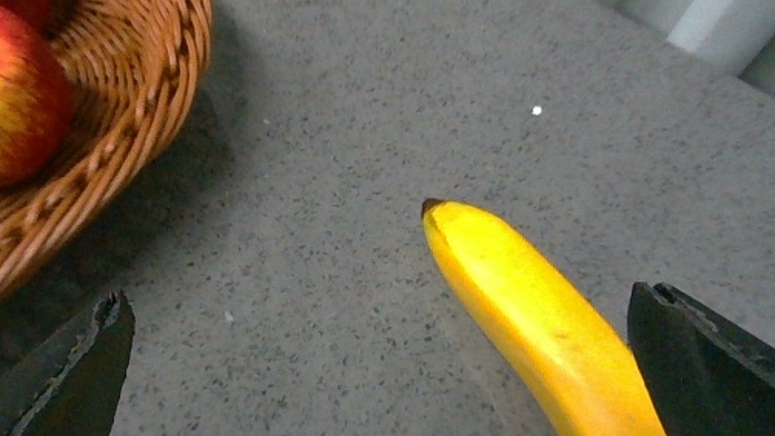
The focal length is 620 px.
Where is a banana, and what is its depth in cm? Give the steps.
Location: (573, 361)
Endpoints: (528, 387), (615, 334)
Span in the image = √((615 − 528)² + (387 − 334)²) = 102 px
Real span ≈ 3.7 cm
Depth = focal length × real span ÷ span in the image = 620 × 3.7 ÷ 102 = 22.5 cm
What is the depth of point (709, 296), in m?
0.271
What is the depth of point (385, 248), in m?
0.282
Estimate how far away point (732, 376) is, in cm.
7.8
